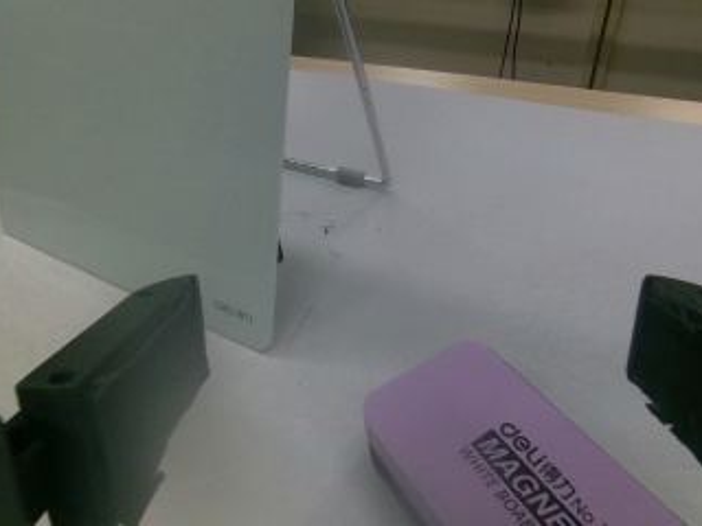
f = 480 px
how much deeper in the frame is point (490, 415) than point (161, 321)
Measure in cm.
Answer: 6.4 cm farther.
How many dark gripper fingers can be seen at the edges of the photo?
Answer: Two
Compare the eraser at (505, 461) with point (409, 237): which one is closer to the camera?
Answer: The eraser at (505, 461) is nearer the lens.
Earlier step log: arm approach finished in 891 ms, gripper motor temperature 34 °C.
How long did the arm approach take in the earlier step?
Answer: 891 ms
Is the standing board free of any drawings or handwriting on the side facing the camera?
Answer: Yes, there are no drawings or handwriting on that side.
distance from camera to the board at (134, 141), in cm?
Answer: It's roughly 21.4 cm from the lens.
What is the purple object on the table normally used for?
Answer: It is normally used to wipe marker writing off a whiteboard.
